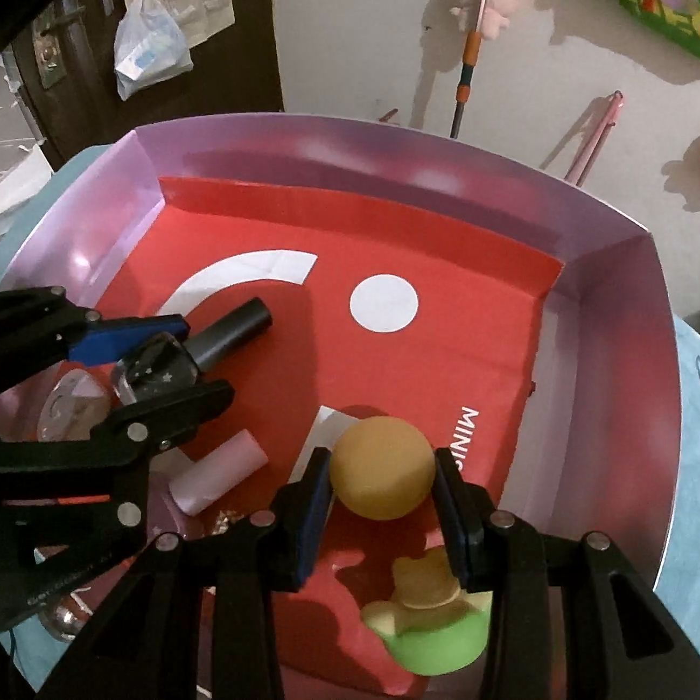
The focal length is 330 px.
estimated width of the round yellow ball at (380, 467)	3.7 centimeters
